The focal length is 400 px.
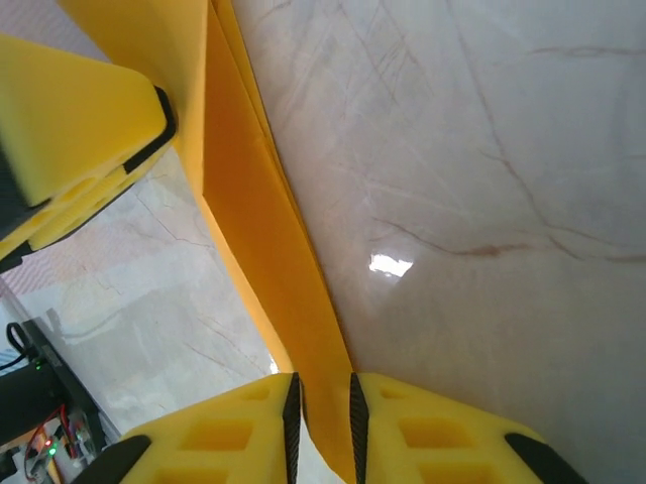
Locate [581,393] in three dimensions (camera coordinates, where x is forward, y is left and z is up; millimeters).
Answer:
(64, -43, -24)

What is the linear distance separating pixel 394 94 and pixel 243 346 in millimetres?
97

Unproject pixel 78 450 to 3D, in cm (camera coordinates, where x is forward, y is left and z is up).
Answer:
(40.7, 24.9, -21.5)

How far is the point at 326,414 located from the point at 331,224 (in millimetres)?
47

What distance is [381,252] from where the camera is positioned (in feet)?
0.272

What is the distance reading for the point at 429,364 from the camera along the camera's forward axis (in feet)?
0.272

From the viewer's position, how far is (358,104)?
76 mm

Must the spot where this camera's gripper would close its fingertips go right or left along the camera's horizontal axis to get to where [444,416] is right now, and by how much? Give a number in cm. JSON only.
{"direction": "right", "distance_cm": 2.1}

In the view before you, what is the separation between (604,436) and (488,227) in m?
0.038

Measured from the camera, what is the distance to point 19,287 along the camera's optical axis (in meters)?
0.461

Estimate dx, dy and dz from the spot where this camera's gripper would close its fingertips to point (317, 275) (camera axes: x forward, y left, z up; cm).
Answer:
(0.2, 0.2, 2.7)

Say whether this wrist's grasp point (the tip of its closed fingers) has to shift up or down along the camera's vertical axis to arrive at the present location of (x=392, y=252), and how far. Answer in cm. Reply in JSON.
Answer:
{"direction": "up", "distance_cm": 3.3}

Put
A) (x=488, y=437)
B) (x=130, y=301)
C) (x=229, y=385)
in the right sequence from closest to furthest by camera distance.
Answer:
(x=488, y=437) → (x=229, y=385) → (x=130, y=301)

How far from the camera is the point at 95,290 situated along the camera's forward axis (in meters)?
0.242

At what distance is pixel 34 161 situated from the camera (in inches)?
3.11

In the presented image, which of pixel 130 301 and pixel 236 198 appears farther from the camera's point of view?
pixel 130 301

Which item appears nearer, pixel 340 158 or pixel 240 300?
pixel 340 158

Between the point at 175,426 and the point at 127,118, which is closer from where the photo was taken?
the point at 175,426

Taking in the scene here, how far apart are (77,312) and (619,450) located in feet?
1.058

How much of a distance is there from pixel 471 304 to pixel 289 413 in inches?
1.64

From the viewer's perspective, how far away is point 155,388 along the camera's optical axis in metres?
0.216

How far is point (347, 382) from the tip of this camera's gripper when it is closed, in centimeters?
0.7

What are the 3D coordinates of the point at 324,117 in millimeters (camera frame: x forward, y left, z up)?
(83, -1, 26)

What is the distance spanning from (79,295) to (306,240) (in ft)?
0.808

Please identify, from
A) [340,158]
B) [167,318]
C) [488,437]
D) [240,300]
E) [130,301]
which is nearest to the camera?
[488,437]

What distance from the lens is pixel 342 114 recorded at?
80mm

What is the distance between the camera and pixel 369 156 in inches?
3.08
